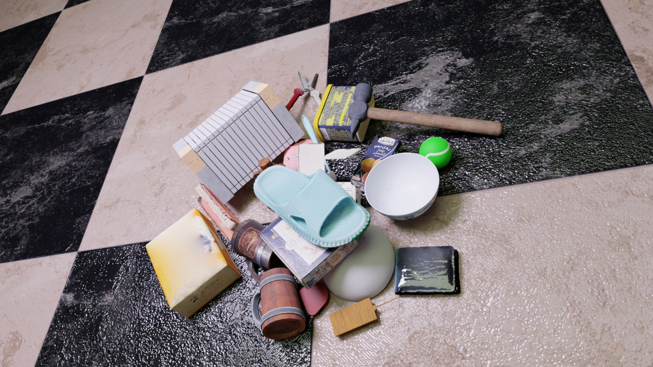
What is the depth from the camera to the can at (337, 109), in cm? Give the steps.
Edges: (340, 85), (340, 141)
Actual span parallel to the image plane ≈ 13.1 cm
Span in the image = 141 - 85 = 56 px
Focal length ≈ 470 px
Distance from the camera = focal length × actual span / span in the image = 470 × 13.1 / 56 = 109.9 cm
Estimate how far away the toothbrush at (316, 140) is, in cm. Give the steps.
Edges: (302, 115), (335, 180)
Actual span parallel to the image plane ≈ 16.8 cm
Span in the image = √((335 - 302)² + (180 - 115)²) = 73 px
Distance from the camera = focal length × actual span / span in the image = 470 × 16.8 / 73 = 108.2 cm
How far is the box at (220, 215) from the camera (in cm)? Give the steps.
Edges: (197, 186), (233, 231)
Actual span parallel to the image plane ≈ 13.6 cm
Span in the image = √((233 - 197)² + (231 - 186)²) = 58 px
Distance from the camera = focal length × actual span / span in the image = 470 × 13.6 / 58 = 110.2 cm
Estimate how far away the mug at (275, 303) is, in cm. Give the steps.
Edges: (279, 267), (279, 340)
Actual span parallel to the image plane ≈ 13.8 cm
Span in the image = 340 - 267 = 73 px
Distance from the camera = focal length × actual span / span in the image = 470 × 13.8 / 73 = 88.8 cm
